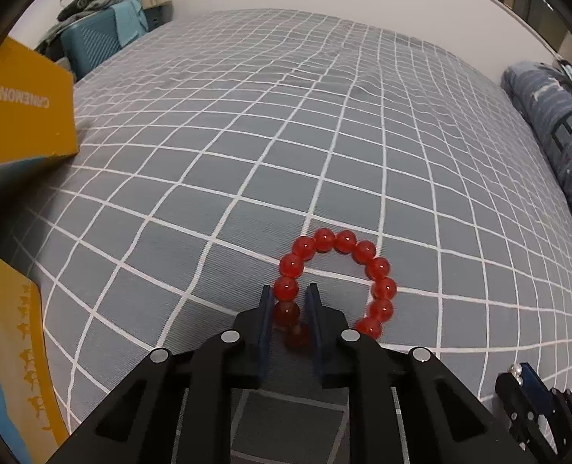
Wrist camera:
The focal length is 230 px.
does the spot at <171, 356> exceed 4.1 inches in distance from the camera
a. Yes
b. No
b.
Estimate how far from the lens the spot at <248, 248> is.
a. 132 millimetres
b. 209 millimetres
a.
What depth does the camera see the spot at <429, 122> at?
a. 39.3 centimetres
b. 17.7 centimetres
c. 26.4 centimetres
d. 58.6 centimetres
c.
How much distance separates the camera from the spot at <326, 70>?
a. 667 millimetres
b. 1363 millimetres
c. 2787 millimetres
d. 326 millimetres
d.
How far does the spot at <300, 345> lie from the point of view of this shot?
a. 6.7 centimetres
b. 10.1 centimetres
b.
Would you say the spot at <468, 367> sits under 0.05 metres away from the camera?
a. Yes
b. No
b.
